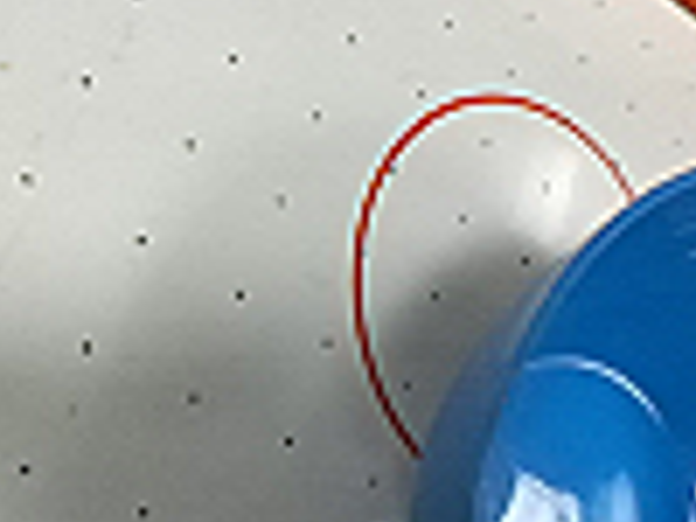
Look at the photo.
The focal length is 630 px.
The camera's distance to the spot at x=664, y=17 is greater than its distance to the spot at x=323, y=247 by 9cm.
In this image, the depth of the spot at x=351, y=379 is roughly 15cm.
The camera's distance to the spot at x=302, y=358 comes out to 15cm.
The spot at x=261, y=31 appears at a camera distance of 15cm.
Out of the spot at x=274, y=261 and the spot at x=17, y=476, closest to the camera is the spot at x=17, y=476.
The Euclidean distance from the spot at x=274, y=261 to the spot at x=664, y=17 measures 18cm.
